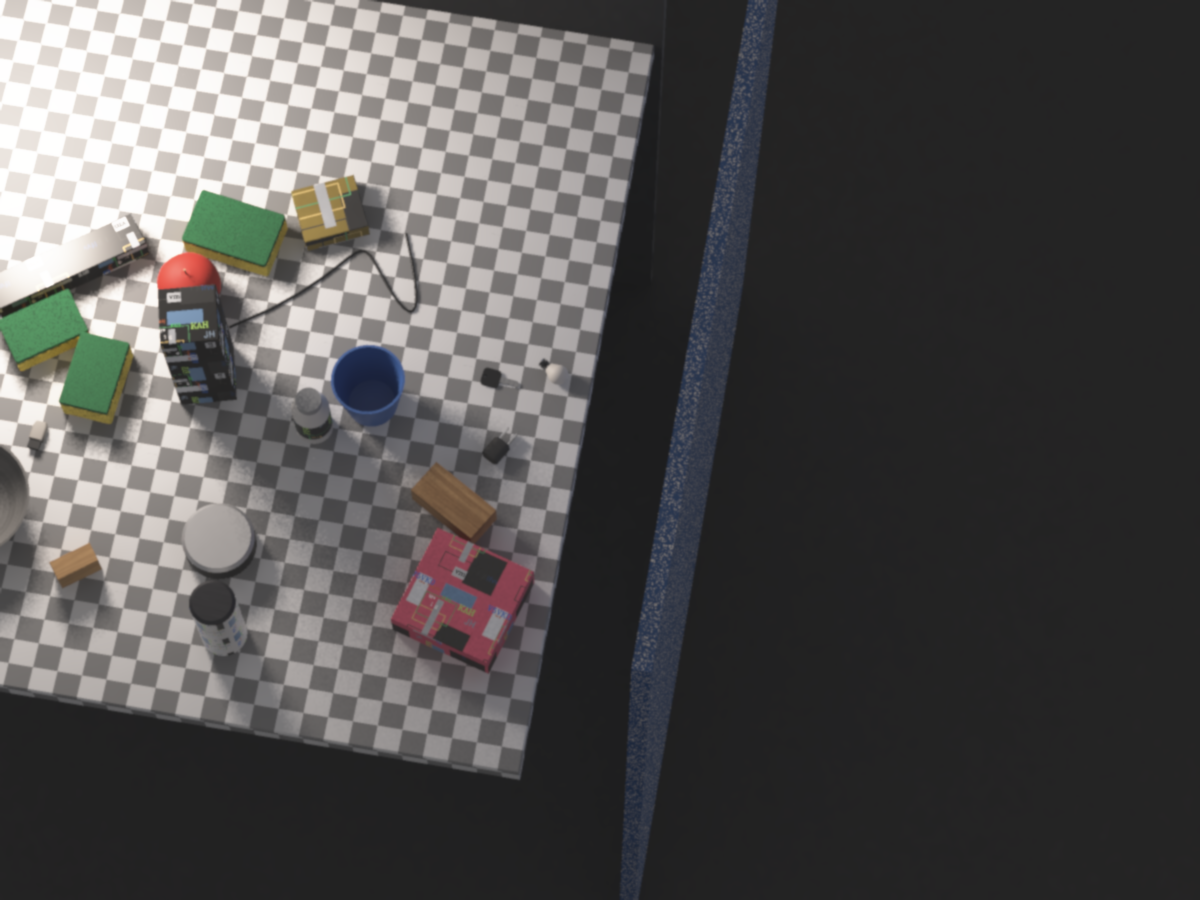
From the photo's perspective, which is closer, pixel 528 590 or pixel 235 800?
pixel 528 590

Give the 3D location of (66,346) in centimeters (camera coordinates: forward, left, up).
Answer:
(375.5, 63.8, 12.4)

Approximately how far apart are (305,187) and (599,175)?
0.359 metres

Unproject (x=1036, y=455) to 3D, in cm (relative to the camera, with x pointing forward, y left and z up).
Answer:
(455.7, -63.3, -0.8)

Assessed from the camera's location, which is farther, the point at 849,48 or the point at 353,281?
the point at 849,48

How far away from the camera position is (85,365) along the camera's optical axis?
3.722m

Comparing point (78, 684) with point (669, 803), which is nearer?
point (78, 684)

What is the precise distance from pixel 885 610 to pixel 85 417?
4.229 feet

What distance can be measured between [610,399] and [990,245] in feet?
2.020

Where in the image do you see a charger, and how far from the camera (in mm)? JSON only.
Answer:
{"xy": [497, 448], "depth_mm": 3712}

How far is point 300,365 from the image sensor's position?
3764 millimetres

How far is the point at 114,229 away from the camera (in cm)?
378.3

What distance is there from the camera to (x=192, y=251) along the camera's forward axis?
3804 millimetres

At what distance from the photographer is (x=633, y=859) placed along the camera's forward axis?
152.56 inches

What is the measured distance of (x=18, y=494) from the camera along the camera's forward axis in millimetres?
3684

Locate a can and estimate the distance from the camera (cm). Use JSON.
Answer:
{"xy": [218, 617], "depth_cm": 351.9}

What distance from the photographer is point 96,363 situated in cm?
372.2

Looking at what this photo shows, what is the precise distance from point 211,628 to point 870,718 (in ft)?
4.016

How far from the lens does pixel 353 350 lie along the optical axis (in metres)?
3.686
